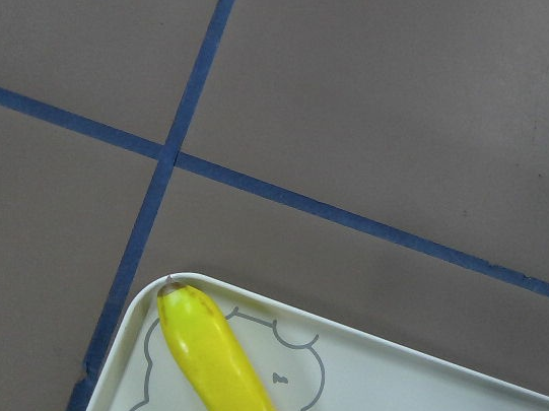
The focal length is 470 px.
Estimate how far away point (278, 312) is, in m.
0.296
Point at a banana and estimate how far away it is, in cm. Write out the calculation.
Pixel: (209, 356)
Endpoints: (193, 385), (247, 357)
Size in the image = sqrt((247 - 193)^2 + (385 - 357)^2) = 61 px
True size ≈ 3.2 cm
Distance = focal length * true size / size in the image = 470 * 3.2 / 61 = 24.7 cm
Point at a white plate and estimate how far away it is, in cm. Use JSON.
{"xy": [351, 392], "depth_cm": 30.5}
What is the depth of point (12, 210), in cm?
26.9
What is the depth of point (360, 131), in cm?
32.7
